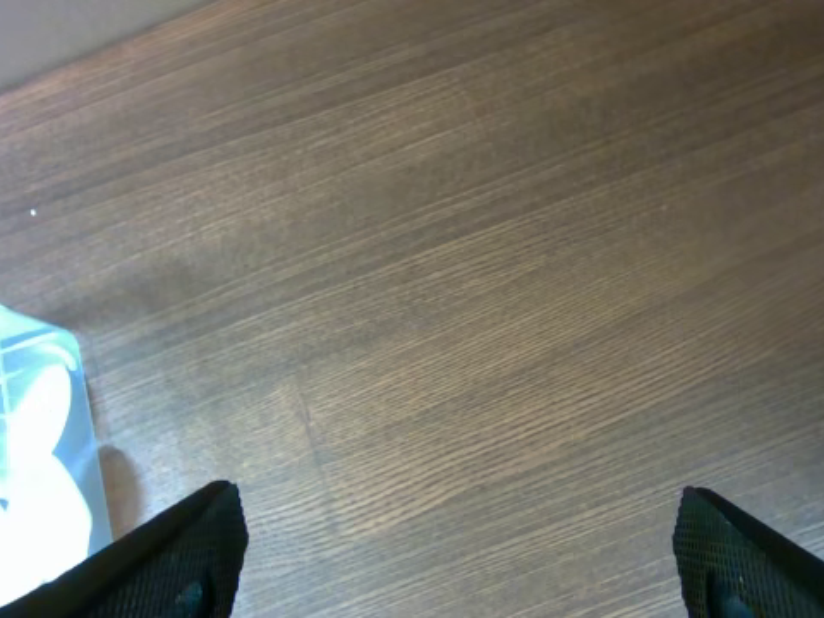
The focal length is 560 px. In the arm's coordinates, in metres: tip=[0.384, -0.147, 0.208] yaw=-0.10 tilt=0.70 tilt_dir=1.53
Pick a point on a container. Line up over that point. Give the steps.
Container: pixel (11, 514)
Going straight down, the gripper lands at: (478, 477)
Gap right in the picture ≈ -0.260 m
Gap up in the picture ≈ -0.023 m
Picture right, in the arm's axes = (cos(yaw), sin(yaw)) = (cos(-0.10), sin(-0.10)) = (0.995, -0.100)
Picture up, in the arm's axes = (-sin(yaw), cos(yaw)) = (0.100, 0.995)
Move = gap right × picture right + gap up × picture up = -0.260 × (0.995, -0.100) + (-0.023) × (0.100, 0.995) = (-0.261, 0.003) m
Goal = tip + move = (0.384, -0.147) + (-0.261, 0.003) = (0.123, -0.144) m
Distance to move = √((-0.261)² + 0.003²) = 0.261 m
Lined up before moving (within 0.02 m)? 0.261 ≥ 0.02, so no
